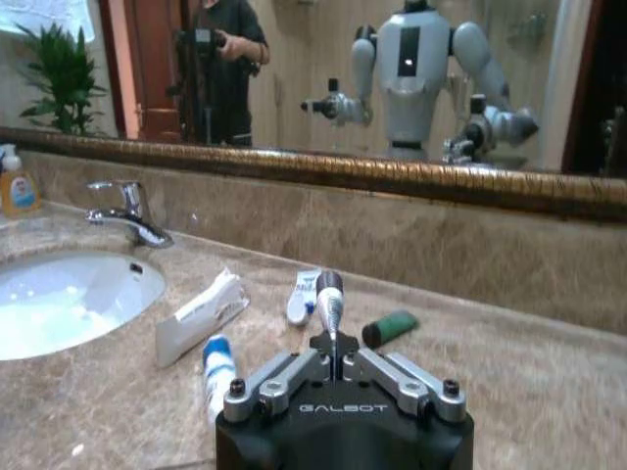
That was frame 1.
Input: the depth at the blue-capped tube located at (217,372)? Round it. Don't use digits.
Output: Thirty-six centimetres.
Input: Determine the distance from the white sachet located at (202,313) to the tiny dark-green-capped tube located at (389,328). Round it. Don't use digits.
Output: Twenty-seven centimetres.
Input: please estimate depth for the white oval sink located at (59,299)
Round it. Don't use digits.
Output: Seventy-two centimetres.
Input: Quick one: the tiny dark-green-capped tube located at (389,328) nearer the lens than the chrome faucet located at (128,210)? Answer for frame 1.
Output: Yes.
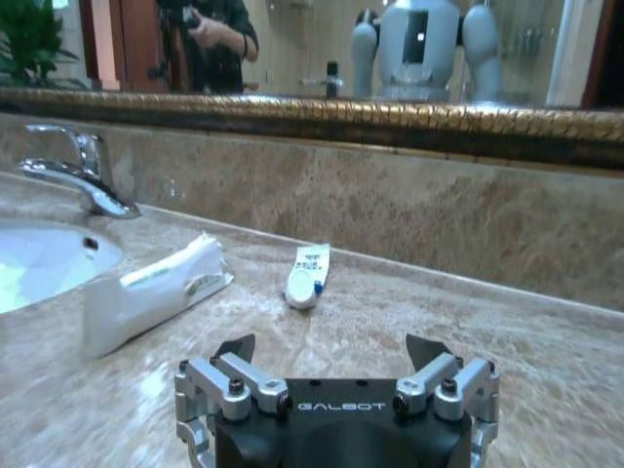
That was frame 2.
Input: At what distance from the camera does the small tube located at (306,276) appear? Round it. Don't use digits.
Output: Thirty-five centimetres.
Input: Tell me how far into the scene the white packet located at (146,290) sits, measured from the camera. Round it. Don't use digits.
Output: Thirty centimetres.
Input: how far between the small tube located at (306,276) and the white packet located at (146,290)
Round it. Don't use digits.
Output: Sixteen centimetres.
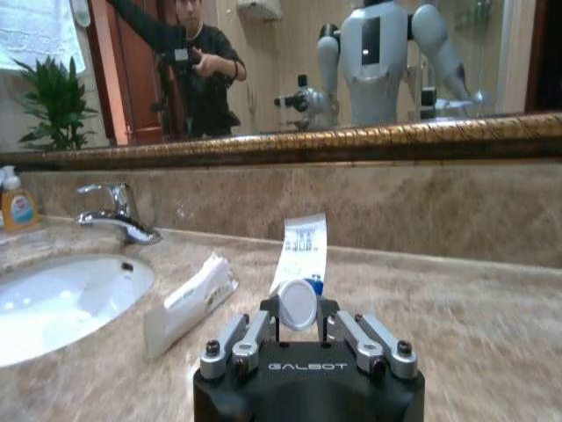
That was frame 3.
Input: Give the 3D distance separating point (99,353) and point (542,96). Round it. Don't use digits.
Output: One hundred seventy-one centimetres.
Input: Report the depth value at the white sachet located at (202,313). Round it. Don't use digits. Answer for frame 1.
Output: Forty-seven centimetres.
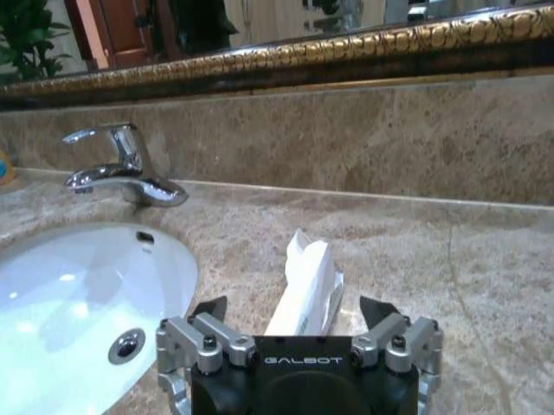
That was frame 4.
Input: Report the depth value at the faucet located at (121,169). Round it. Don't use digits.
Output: Forty-seven centimetres.
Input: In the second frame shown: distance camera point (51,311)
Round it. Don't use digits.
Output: Thirty-two centimetres.
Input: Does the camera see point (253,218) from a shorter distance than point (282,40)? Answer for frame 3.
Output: Yes.
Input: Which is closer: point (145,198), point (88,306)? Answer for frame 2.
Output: Point (88,306).
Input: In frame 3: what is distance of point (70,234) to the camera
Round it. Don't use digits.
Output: Eighty-four centimetres.
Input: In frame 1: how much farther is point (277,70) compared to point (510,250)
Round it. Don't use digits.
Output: Two hundred seventeen centimetres.
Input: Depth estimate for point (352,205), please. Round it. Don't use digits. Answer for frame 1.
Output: Sixty-two centimetres.
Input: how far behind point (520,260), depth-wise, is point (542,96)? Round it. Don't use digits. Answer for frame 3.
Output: Eighty centimetres.
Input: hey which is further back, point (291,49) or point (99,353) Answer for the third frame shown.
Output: Point (291,49).
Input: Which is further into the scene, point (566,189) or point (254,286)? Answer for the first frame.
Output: Point (254,286).
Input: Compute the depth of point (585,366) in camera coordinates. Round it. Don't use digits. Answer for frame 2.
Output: Thirty centimetres.
